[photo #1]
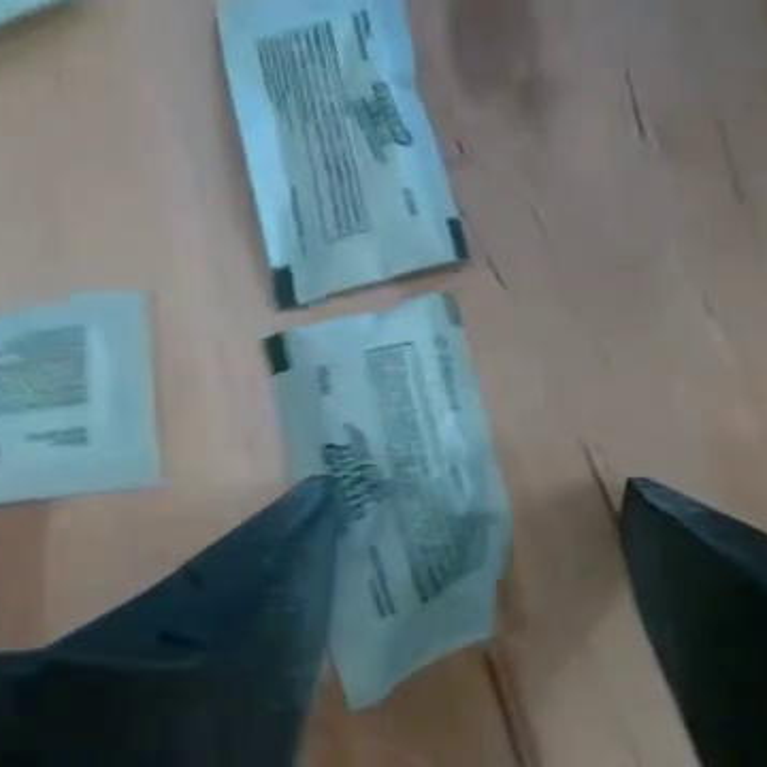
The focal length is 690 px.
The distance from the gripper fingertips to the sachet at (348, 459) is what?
0.9 inches.
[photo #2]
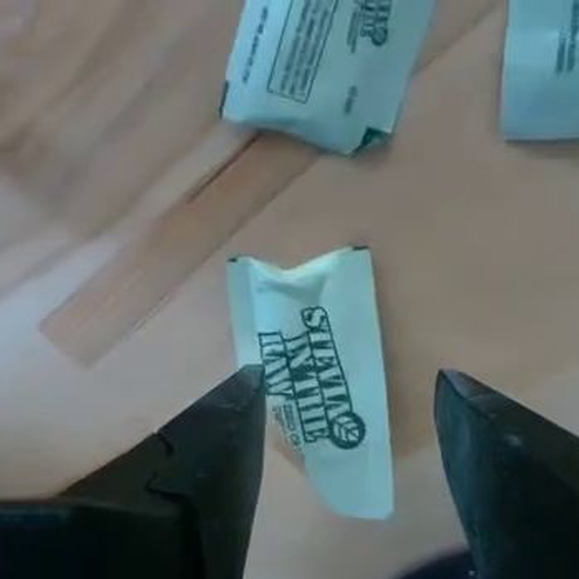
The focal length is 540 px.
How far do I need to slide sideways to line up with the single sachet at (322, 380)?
Left 0.3 inches.
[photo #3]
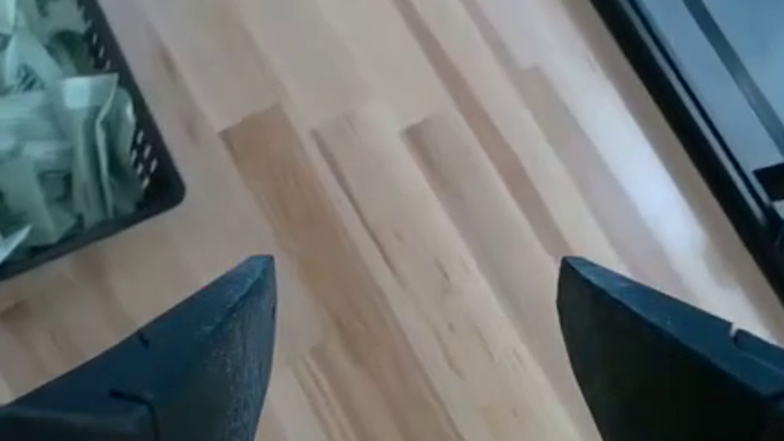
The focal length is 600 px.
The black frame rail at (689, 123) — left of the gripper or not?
No.
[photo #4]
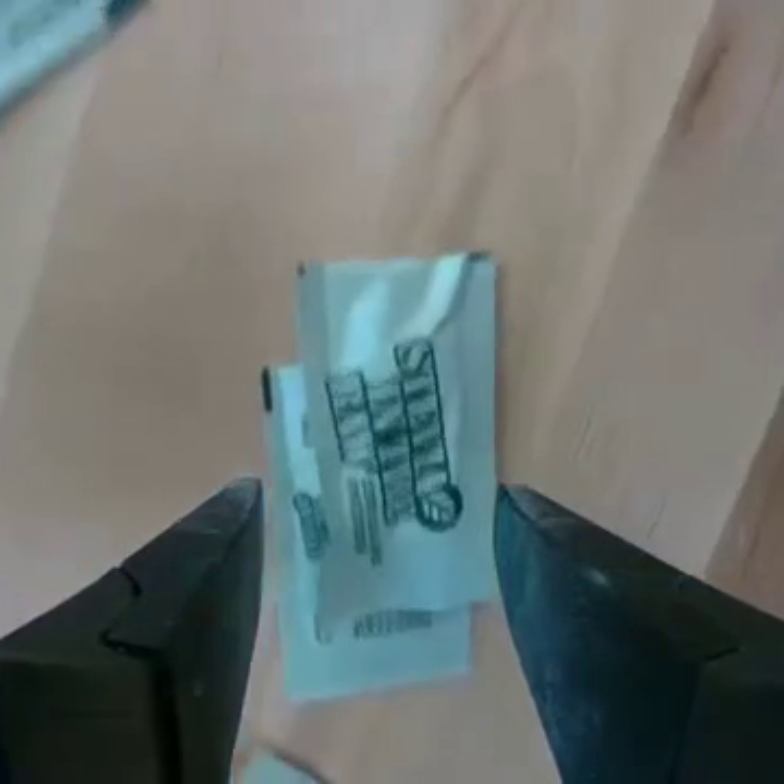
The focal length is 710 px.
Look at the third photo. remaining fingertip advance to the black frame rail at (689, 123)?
11.6 inches.
